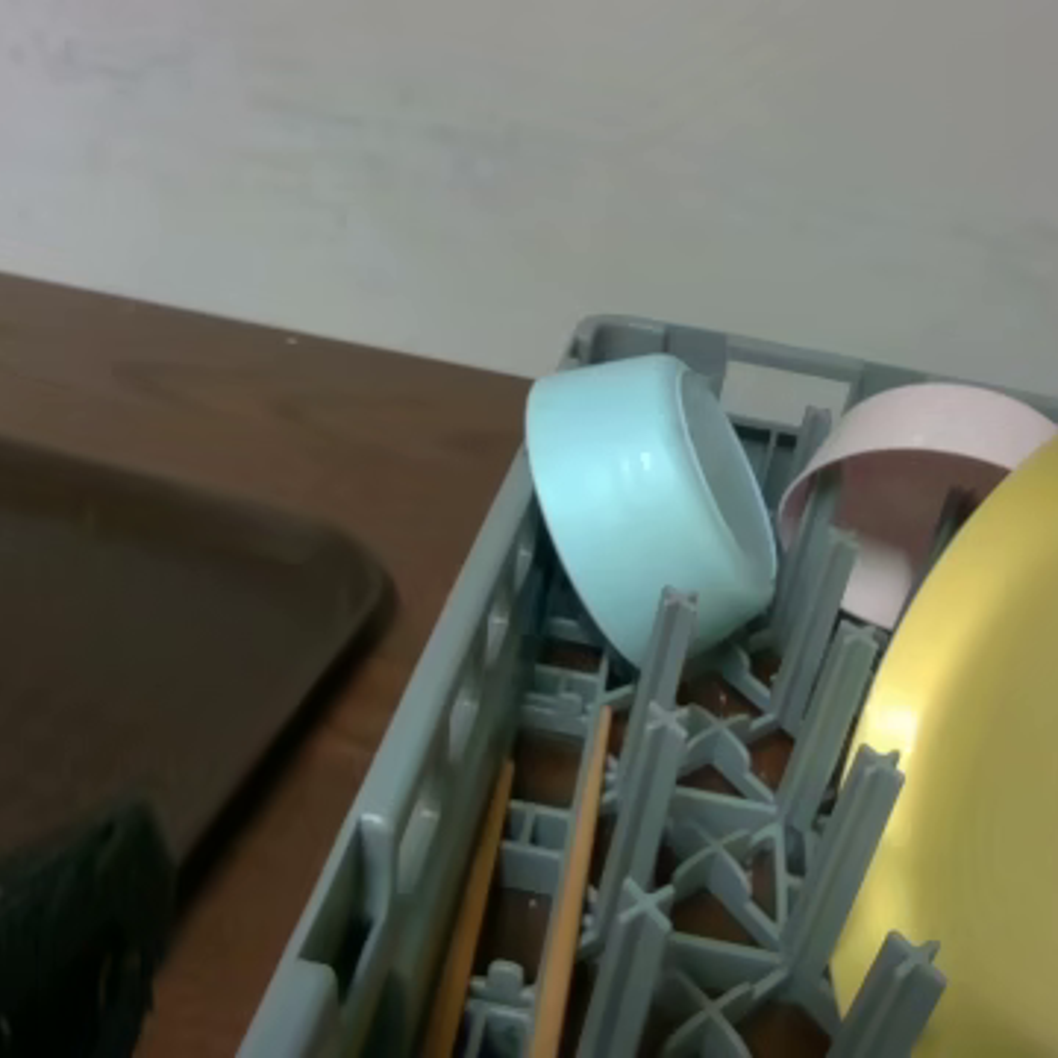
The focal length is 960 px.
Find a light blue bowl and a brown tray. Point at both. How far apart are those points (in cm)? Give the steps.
Light blue bowl: at (650, 501), depth: about 29.8 cm
Brown tray: at (19, 636), depth: about 34.2 cm
Difference across the image: about 23.2 cm
Depth difference = 34.2 - 29.8 = 4.4 cm
Straight-line distance = sqrt(difference across the image^2 + depth difference^2) = sqrt(23.2^2 + 4.4^2) = 23.6 cm
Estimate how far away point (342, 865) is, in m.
0.171
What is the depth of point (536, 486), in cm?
30.0
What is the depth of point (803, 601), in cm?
37.1
